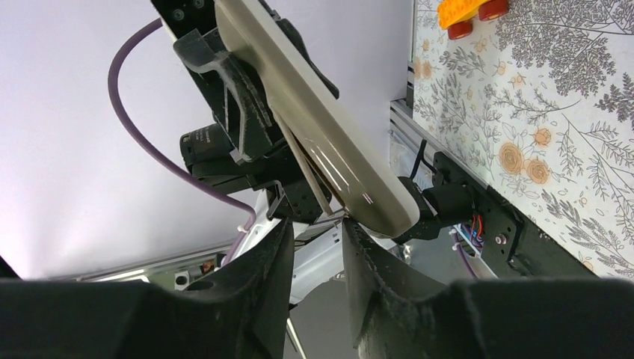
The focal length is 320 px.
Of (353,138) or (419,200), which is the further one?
(419,200)

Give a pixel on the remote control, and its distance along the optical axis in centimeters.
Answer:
(321, 126), 12.6 centimeters

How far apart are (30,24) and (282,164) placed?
1.673 feet

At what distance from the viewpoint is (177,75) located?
58.8 centimetres

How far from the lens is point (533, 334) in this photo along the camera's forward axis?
0.030m

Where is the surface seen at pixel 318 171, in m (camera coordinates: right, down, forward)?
(-0.001, -0.005, 0.147)

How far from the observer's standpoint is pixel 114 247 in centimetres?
77.0

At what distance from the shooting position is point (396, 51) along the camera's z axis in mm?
651

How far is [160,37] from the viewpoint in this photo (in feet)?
1.805

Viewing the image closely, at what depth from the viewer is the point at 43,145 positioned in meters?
0.609

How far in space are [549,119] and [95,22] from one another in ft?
2.159

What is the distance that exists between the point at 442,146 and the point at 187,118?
480 millimetres

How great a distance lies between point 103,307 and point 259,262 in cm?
5.7

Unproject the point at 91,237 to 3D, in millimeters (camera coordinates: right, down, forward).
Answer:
(-529, 126, 741)

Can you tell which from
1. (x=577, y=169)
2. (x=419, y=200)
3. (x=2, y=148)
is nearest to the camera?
(x=577, y=169)

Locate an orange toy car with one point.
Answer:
(467, 13)

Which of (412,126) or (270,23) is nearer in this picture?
(270,23)

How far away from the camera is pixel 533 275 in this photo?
0.386m

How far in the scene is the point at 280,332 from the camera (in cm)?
9.7
